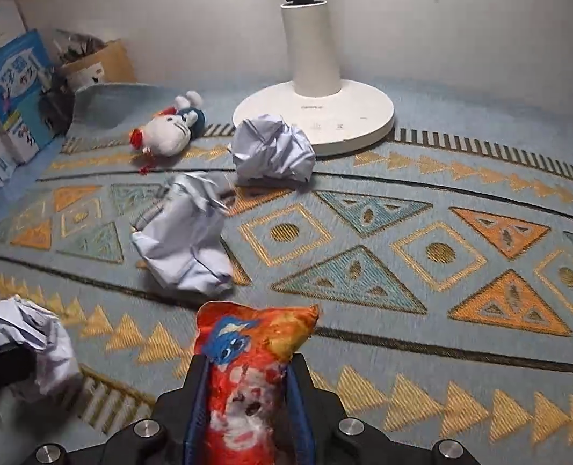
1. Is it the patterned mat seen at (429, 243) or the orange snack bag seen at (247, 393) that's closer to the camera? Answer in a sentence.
The orange snack bag is nearer the lens.
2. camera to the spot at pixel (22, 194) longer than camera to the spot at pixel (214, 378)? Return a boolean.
true
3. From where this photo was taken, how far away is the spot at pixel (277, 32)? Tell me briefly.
Looks like 34.7 cm.
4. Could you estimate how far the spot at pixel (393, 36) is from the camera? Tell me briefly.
About 31.2 cm from the camera.
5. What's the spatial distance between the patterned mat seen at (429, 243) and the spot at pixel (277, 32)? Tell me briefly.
Around 30.5 cm.
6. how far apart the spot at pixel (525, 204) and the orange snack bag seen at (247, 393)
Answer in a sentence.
I get 24.2 cm.
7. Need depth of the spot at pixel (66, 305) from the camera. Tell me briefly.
19.5 cm from the camera.
